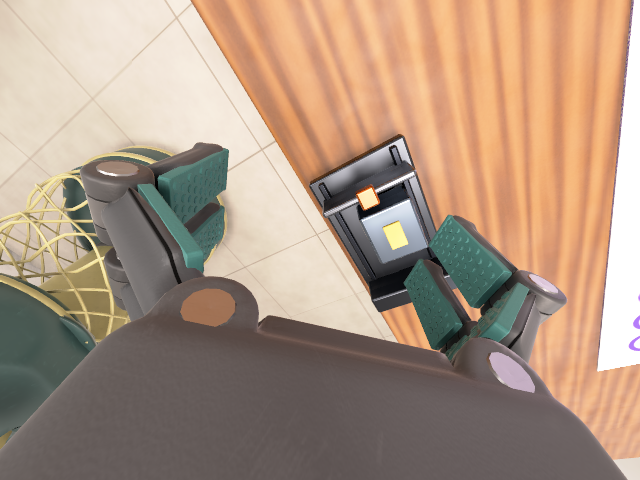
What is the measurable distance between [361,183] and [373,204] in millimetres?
35

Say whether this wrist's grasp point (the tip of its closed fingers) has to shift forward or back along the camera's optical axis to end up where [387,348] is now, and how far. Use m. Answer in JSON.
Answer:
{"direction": "back", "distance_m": 0.083}

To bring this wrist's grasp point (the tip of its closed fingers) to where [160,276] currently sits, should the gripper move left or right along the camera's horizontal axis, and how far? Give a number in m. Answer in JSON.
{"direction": "left", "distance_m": 0.037}

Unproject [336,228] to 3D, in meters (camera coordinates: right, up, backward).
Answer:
(0.018, 0.013, -0.263)

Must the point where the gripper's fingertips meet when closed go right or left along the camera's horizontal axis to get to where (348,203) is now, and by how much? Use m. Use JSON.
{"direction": "right", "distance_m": 0.020}

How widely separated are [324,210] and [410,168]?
0.081m

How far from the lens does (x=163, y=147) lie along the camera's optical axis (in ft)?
3.145

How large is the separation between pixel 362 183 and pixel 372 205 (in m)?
0.034

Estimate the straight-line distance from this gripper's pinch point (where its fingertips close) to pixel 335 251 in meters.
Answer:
1.077

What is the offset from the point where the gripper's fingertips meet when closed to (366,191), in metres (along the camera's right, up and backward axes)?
(0.033, 0.032, -0.066)

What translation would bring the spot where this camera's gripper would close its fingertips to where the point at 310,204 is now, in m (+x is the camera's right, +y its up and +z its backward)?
(-0.048, 0.153, -0.938)

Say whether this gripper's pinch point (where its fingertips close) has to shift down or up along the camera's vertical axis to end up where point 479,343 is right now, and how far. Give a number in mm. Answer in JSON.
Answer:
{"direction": "down", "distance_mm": 29}

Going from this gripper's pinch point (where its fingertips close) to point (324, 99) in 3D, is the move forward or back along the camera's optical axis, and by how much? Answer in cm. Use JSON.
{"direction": "forward", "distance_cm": 8.0}

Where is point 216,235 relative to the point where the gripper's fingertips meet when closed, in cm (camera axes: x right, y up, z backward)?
(-6.0, -0.5, 0.4)

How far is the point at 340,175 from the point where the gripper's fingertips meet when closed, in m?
0.117

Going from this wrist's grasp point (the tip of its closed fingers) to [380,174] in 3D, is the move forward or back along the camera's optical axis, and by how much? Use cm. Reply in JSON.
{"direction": "forward", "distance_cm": 9.0}

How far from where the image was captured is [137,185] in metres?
0.064

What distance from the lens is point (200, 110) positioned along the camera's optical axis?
880 mm

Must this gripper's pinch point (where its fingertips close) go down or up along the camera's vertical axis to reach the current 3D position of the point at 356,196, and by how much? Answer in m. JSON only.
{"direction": "up", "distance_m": 0.029}

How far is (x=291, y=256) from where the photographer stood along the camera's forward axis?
4.036 feet
